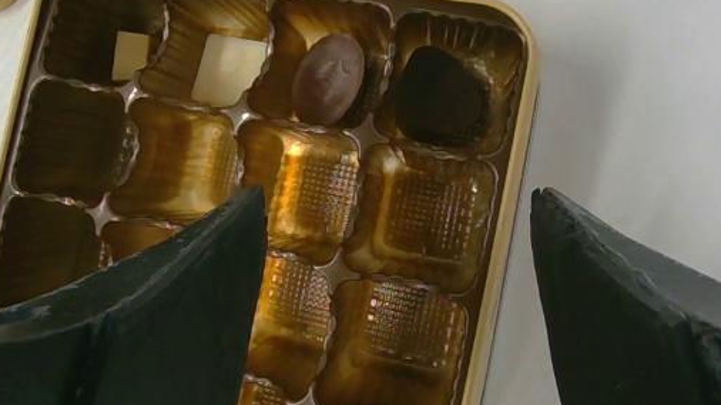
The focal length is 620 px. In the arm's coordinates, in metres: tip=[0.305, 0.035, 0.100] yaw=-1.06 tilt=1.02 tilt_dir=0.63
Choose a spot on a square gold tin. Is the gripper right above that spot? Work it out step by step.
Square gold tin: at (127, 157)
Where the gripper would land: (445, 201)
Gap right in the image ≈ -0.108 m
Gap up in the image ≈ 0.016 m
Image right, in the arm's axes = (cos(yaw), sin(yaw)) = (cos(-1.06), sin(-1.06)) = (0.489, -0.872)
Image up, in the arm's axes = (-sin(yaw), cos(yaw)) = (0.872, 0.489)
Move = gap right · image right + gap up · image up = -0.108 · (0.489, -0.872) + 0.016 · (0.872, 0.489) = (-0.039, 0.102) m
Target = tip + move = (0.305, 0.035) + (-0.039, 0.102) = (0.266, 0.137) m
Distance to move = √((-0.039)² + 0.102²) = 0.109 m
Lined up (within 0.02 m)? 0.109 ≥ 0.02, so no
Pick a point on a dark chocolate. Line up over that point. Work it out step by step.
Dark chocolate: at (328, 79)
Where the gripper would land: (445, 201)
Gap right in the image ≈ -0.037 m
Gap up in the image ≈ 0.044 m
Image right, in the arm's axes = (cos(yaw), sin(yaw)) = (cos(-1.06), sin(-1.06)) = (0.489, -0.872)
Image up, in the arm's axes = (-sin(yaw), cos(yaw)) = (0.872, 0.489)
Move = gap right · image right + gap up · image up = -0.037 · (0.489, -0.872) + 0.044 · (0.872, 0.489) = (0.020, 0.054) m
Target = tip + move = (0.305, 0.035) + (0.020, 0.054) = (0.325, 0.089) m
Distance to move = √(0.020² + 0.054²) = 0.058 m
Lined up before moving (within 0.02 m)? 0.058 ≥ 0.02, so no
